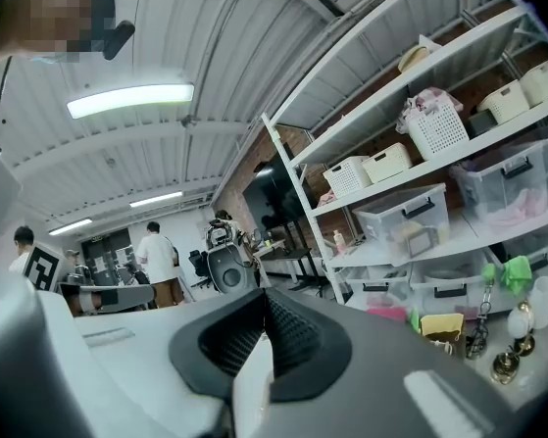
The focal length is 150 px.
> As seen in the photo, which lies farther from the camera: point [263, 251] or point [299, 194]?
Point [263, 251]
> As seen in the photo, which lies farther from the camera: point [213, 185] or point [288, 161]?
Point [213, 185]
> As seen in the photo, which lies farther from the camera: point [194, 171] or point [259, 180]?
Point [194, 171]
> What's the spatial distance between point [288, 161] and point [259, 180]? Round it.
Approx. 0.7 metres
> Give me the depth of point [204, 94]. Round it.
Approx. 1.4 metres
